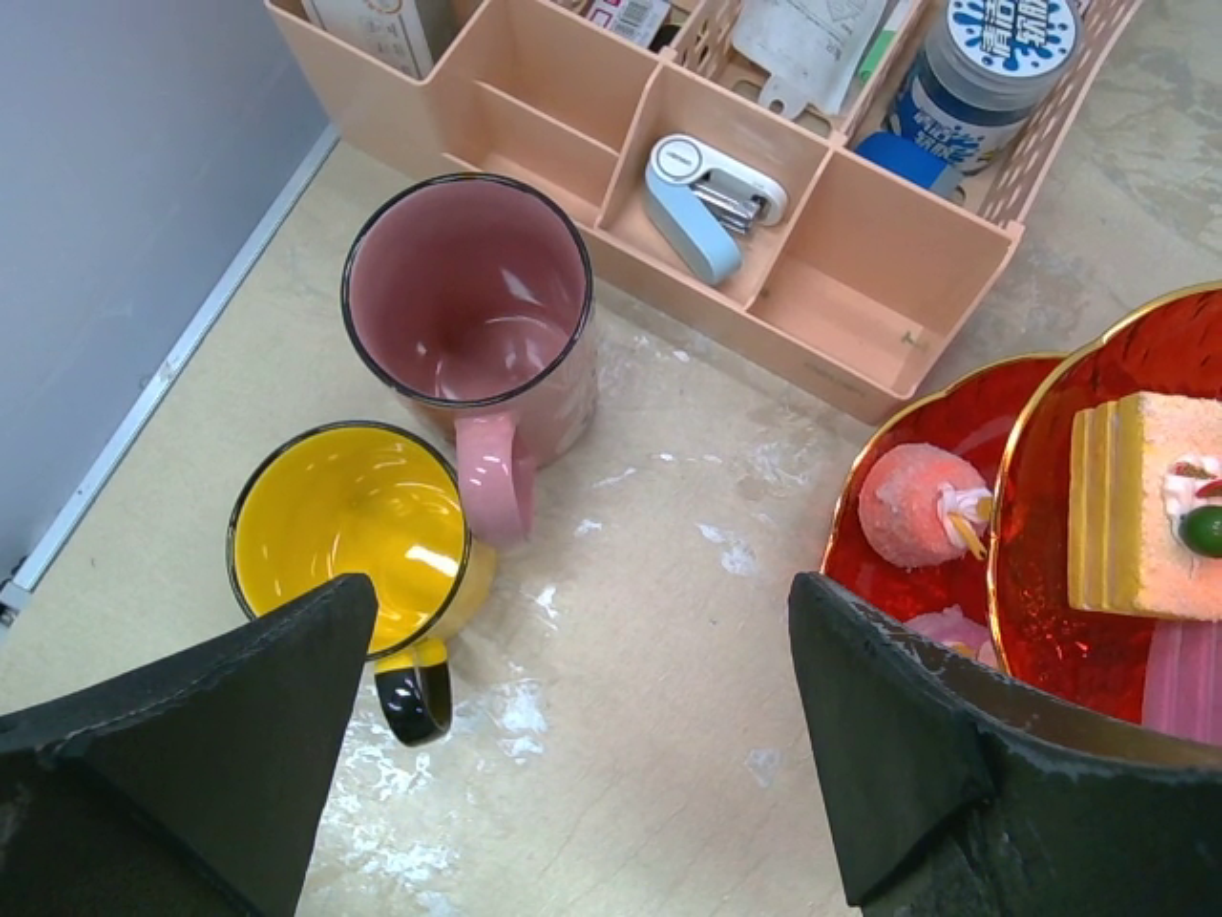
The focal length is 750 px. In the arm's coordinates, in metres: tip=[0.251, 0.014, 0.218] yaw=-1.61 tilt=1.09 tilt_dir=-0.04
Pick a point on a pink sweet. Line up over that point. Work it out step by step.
Pink sweet: at (898, 507)
Where the gripper would land: (593, 631)
Offset right in the image: about 0.127 m
Offset up in the image: about 0.048 m
Image right, in the arm's axes = (cos(yaw), sin(yaw)) = (cos(-1.61), sin(-1.61)) = (-0.039, -0.999)
Image up, in the arm's axes = (-sin(yaw), cos(yaw)) = (0.999, -0.039)
Move = offset right * image right + offset up * image up = 0.127 * (-0.039, -0.999) + 0.048 * (0.999, -0.039) = (0.043, -0.129) m
Target = tip + move = (0.251, 0.014) + (0.043, -0.129) = (0.294, -0.115) m
Distance to move = sqrt(0.043^2 + (-0.129)^2) = 0.136 m
Lined up to begin with (within 0.02 m)? 0.136 >= 0.02, so no
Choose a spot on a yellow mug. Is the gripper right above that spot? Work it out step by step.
Yellow mug: at (354, 497)
Where the gripper would land: (593, 631)
Offset right in the image: about -0.106 m
Offset up in the image: about 0.057 m
Image right, in the arm's axes = (cos(yaw), sin(yaw)) = (cos(-1.61), sin(-1.61)) = (-0.039, -0.999)
Image up, in the arm's axes = (-sin(yaw), cos(yaw)) = (0.999, -0.039)
Move = offset right * image right + offset up * image up = -0.106 * (-0.039, -0.999) + 0.057 * (0.999, -0.039) = (0.061, 0.104) m
Target = tip + move = (0.251, 0.014) + (0.061, 0.104) = (0.312, 0.118) m
Distance to move = sqrt(0.061^2 + 0.104^2) = 0.121 m
Lined up (within 0.02 m)? 0.121 >= 0.02, so no
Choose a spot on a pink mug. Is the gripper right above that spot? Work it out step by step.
Pink mug: at (468, 277)
Where the gripper would land: (593, 631)
Offset right in the image: about -0.054 m
Offset up in the image: about 0.144 m
Image right, in the arm's axes = (cos(yaw), sin(yaw)) = (cos(-1.61), sin(-1.61)) = (-0.039, -0.999)
Image up, in the arm's axes = (-sin(yaw), cos(yaw)) = (0.999, -0.039)
Move = offset right * image right + offset up * image up = -0.054 * (-0.039, -0.999) + 0.144 * (0.999, -0.039) = (0.146, 0.048) m
Target = tip + move = (0.251, 0.014) + (0.146, 0.048) = (0.397, 0.062) m
Distance to move = sqrt(0.146^2 + 0.048^2) = 0.154 m
Lined up (within 0.02 m)? 0.154 >= 0.02, so no
